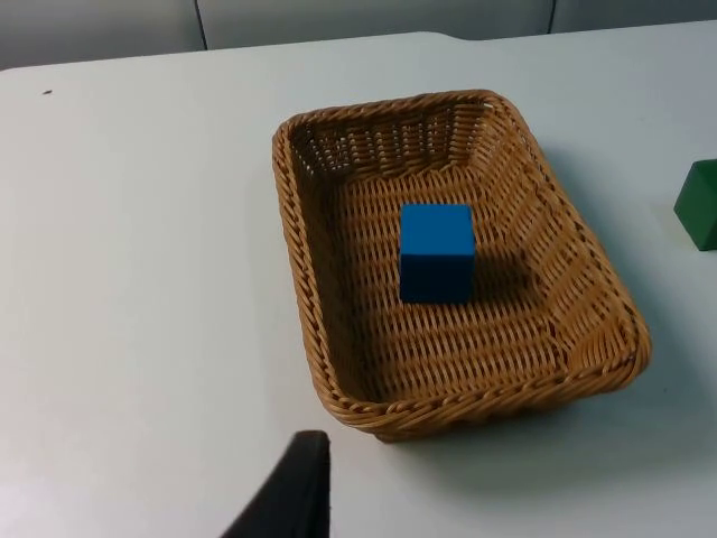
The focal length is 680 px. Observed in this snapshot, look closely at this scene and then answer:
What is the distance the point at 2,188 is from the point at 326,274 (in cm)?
33.3

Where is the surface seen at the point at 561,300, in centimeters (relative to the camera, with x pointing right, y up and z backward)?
(13.7, -1.3, -47.2)

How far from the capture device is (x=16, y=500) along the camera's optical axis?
0.42 meters

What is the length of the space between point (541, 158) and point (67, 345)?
37.4 centimetres

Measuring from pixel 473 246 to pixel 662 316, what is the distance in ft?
0.51

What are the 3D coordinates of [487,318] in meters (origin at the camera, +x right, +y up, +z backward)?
(0.089, -0.026, -0.489)

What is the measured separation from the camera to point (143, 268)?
550 mm

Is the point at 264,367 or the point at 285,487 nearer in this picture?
the point at 285,487

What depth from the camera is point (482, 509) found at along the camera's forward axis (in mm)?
410

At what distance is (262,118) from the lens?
2.230ft

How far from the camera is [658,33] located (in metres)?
0.76

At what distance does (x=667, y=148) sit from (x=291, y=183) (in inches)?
13.77

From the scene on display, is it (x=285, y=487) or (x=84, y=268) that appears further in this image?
(x=84, y=268)

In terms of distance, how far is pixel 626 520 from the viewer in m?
0.40

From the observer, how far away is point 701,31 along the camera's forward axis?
2.478 ft

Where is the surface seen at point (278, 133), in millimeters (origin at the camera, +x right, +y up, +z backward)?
(-67, 119, -551)

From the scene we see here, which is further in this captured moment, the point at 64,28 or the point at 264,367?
the point at 64,28

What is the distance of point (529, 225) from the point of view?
511 mm

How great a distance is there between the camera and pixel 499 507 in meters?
0.41

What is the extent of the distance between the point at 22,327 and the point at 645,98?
593 mm

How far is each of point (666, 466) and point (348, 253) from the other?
0.862ft

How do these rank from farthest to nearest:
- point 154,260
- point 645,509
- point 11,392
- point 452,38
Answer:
point 452,38 → point 154,260 → point 11,392 → point 645,509

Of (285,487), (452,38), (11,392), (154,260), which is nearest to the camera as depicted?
(285,487)
